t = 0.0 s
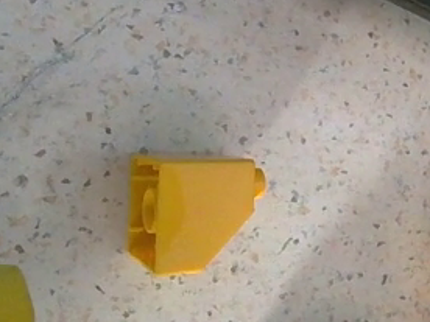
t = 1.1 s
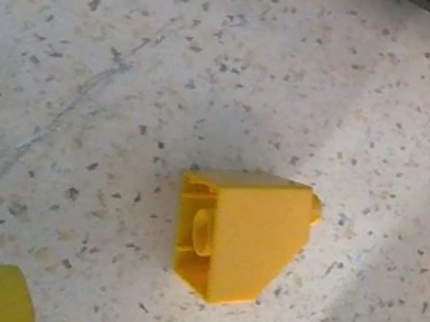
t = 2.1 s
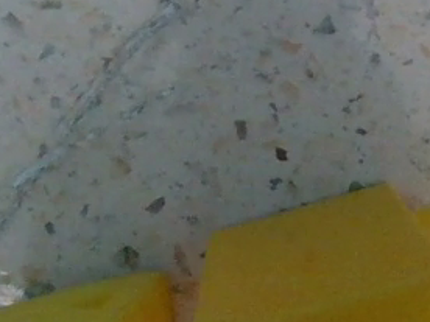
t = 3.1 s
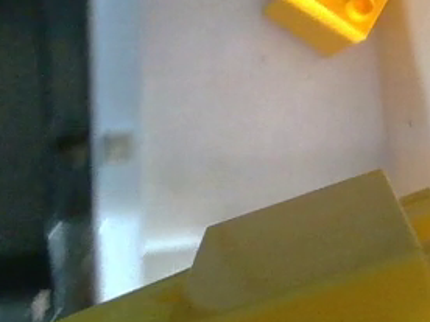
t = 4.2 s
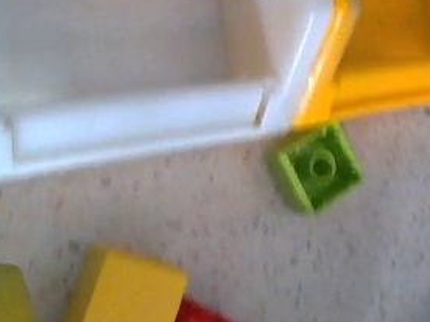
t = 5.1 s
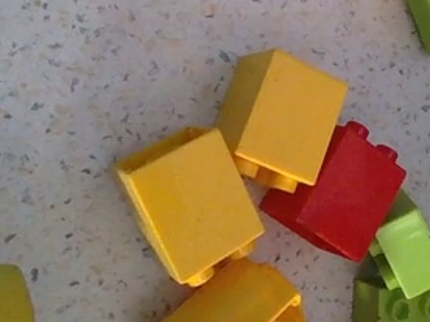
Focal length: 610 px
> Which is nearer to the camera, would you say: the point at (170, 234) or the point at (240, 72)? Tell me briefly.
I'd say the point at (170, 234).
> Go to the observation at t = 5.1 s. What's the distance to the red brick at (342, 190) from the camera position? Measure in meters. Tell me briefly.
Roughly 0.213 m.
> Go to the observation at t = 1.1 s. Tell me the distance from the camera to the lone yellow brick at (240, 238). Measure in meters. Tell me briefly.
It's about 0.167 m away.
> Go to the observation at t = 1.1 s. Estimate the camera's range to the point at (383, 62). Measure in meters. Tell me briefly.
The depth is 0.214 m.
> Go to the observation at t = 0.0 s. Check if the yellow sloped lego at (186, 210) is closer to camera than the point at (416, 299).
yes
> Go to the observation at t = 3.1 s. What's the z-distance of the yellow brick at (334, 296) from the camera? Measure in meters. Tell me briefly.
Roughly 0.065 m from the viewpoint.
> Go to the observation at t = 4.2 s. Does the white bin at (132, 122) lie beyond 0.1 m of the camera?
yes
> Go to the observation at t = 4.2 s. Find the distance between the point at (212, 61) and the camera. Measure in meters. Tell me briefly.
Approximately 0.271 m.
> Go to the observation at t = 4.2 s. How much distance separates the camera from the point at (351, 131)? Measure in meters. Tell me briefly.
Depth: 0.300 m.
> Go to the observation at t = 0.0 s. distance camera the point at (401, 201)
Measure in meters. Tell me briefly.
It's 0.242 m away.
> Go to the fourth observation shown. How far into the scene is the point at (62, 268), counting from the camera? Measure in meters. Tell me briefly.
Roughly 0.158 m.
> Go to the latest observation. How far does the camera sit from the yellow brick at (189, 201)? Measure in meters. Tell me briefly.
It's roughly 0.194 m from the lens.
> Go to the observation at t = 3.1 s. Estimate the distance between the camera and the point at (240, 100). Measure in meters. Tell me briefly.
Its depth is about 0.228 m.
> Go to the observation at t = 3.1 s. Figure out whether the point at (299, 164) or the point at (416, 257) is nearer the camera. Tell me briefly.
Going with the point at (416, 257).
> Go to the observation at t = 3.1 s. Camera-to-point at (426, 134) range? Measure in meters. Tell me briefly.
Roughly 0.206 m.
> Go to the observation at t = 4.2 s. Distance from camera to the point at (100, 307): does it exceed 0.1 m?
yes
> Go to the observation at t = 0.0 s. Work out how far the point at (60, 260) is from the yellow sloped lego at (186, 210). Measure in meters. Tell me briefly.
0.045 m
